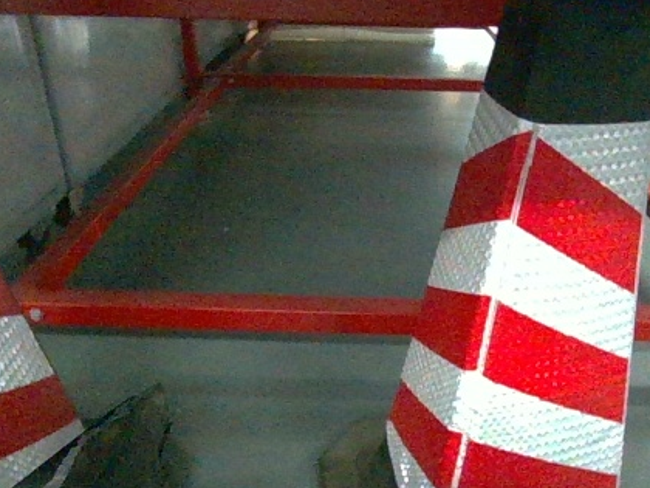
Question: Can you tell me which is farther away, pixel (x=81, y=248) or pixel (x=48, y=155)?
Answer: Pixel (x=48, y=155)

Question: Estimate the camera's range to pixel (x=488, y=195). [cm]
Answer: Approximately 48.1 cm

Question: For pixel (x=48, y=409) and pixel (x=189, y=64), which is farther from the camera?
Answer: Pixel (x=189, y=64)

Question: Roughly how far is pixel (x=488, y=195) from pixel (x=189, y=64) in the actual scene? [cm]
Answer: Approximately 176.1 cm

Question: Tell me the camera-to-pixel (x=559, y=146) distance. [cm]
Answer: Approximately 43.6 cm

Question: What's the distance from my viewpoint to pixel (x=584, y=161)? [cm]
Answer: Approximately 44.2 cm

